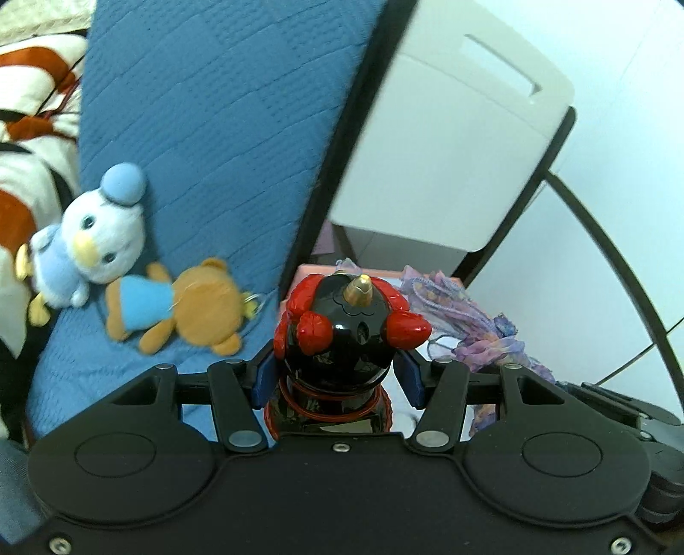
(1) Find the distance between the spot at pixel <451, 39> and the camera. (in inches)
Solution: 11.7
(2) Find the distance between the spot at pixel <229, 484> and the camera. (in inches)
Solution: 1.8
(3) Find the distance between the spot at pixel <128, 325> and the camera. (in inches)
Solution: 15.4
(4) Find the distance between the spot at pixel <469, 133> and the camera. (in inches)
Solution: 15.5
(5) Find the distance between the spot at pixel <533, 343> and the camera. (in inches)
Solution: 19.9
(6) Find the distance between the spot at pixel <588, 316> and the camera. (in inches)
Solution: 16.0
